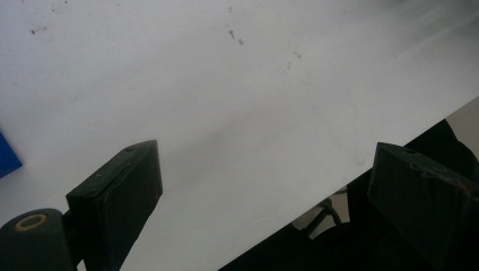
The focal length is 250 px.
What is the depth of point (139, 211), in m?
0.08
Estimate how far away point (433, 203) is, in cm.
6.6
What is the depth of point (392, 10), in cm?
23.8
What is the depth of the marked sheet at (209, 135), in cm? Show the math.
True size ≈ 34.4 cm
Endpoints: (6, 135), (418, 135)
Size in the image = 418 - 6 = 412 px
Distance from the camera = focal length · true size / size in the image = 250 · 34.4 / 412 = 20.9 cm
